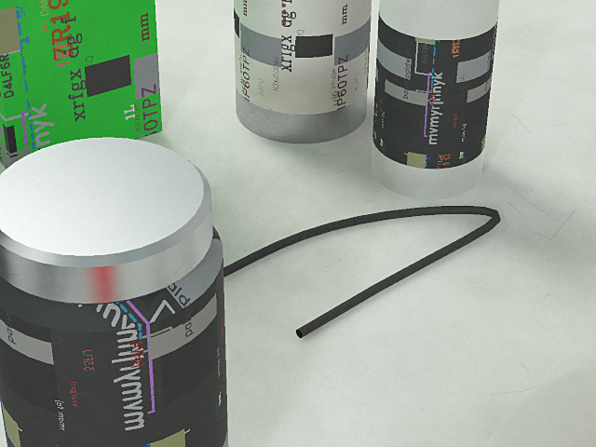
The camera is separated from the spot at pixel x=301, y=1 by 54.7 centimetres.
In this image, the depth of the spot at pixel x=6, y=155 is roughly 55.9 centimetres.
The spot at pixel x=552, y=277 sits 50.8 centimetres from the camera.
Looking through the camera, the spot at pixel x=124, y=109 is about 57.5 centimetres away.
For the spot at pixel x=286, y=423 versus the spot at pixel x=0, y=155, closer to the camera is the spot at pixel x=286, y=423.
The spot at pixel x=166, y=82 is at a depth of 63.1 centimetres.
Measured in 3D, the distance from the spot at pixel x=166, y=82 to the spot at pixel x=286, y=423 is 23.9 centimetres.
